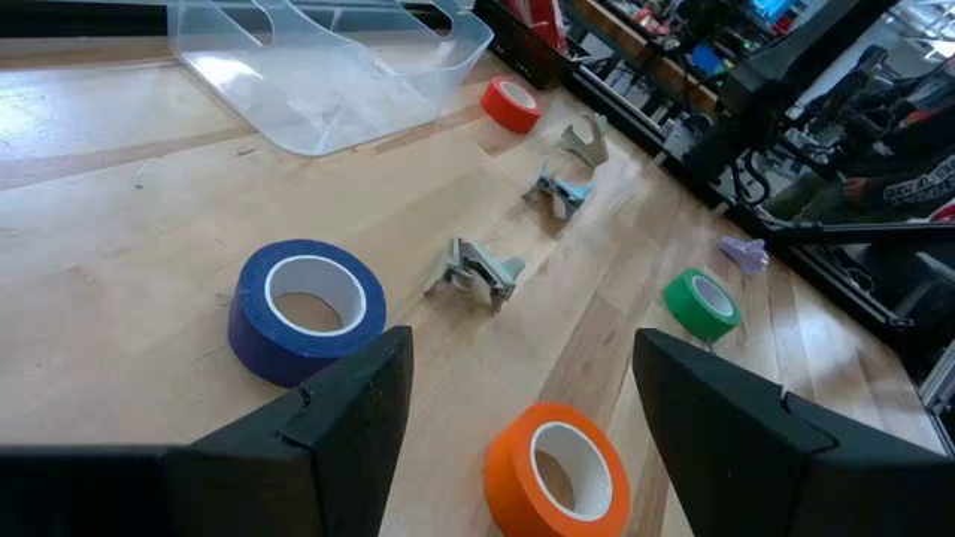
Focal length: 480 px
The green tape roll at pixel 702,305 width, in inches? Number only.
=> 2.3
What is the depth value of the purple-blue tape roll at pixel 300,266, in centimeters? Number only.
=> 21.6
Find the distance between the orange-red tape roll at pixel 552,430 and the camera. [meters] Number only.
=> 0.228
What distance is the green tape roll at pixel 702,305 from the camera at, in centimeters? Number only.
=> 39.1
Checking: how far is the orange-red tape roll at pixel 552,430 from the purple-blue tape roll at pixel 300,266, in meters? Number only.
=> 0.139
